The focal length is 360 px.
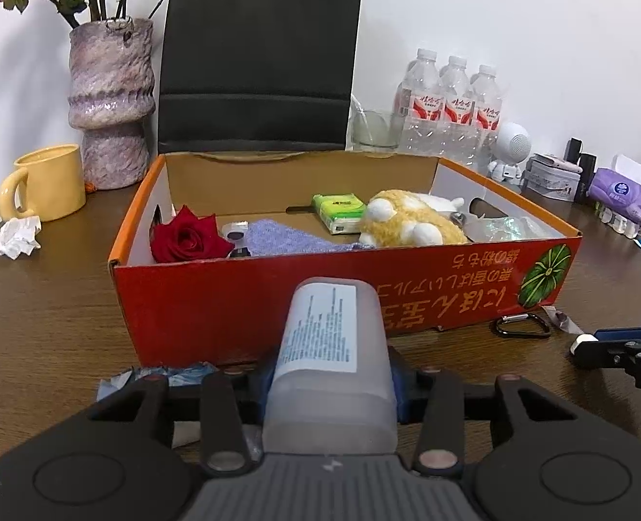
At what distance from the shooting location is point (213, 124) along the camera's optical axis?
1.416 ft

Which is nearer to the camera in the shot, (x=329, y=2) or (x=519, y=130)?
(x=329, y=2)

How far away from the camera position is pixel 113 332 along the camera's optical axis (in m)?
0.207

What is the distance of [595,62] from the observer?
1.845 ft

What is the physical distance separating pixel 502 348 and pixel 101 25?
545mm

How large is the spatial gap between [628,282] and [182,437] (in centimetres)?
48.8

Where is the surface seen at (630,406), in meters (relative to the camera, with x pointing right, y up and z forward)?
(0.214, -0.101, 0.166)

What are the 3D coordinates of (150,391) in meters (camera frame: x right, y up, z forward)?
(-0.045, -0.034, 0.084)

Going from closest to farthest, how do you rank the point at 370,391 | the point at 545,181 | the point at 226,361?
the point at 370,391 < the point at 226,361 < the point at 545,181

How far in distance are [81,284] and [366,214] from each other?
245mm

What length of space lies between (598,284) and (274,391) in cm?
39.3

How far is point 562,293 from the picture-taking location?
296 millimetres

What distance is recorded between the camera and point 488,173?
0.625m

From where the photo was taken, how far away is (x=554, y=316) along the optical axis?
0.249 metres

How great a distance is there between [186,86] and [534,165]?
2.189 ft

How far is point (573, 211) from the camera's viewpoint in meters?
0.571

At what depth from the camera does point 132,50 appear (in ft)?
1.197

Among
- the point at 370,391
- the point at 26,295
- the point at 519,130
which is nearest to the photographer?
the point at 370,391

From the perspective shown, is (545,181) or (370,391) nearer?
(370,391)

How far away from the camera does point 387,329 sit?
0.214 m

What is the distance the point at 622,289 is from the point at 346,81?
43.3cm

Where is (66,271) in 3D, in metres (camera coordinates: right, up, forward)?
(-0.224, -0.008, 0.262)

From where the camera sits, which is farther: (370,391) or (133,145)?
(133,145)
